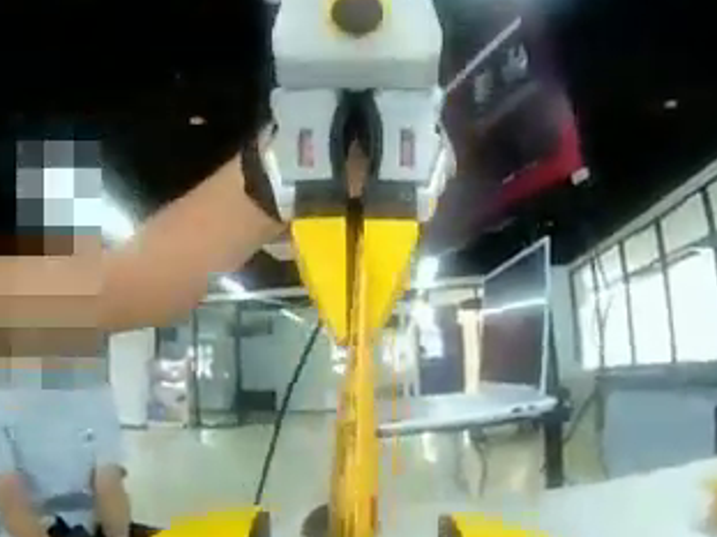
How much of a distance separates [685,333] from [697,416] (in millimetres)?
2868

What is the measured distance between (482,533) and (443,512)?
0.600 meters

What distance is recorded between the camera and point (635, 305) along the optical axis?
4.862m

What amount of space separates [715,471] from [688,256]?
448.0 centimetres

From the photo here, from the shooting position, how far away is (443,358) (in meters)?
4.597

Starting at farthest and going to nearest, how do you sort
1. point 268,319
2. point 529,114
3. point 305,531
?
point 268,319
point 529,114
point 305,531

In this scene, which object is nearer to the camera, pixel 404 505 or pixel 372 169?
pixel 372 169

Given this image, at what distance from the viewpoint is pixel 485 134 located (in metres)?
0.825

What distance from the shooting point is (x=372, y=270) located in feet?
0.702

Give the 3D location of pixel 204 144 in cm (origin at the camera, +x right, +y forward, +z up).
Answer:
(-106.4, 319.1, 86.3)

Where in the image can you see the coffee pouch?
(351, 489)

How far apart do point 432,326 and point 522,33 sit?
4.138 meters

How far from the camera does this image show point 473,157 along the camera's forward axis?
34.16 inches

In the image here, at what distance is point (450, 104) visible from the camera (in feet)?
3.060

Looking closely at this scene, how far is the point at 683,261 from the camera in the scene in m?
4.117

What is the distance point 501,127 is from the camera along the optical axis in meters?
0.778

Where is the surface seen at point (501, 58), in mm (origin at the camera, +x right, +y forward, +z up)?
(244, 759, 361)

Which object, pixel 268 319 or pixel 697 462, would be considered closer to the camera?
pixel 697 462
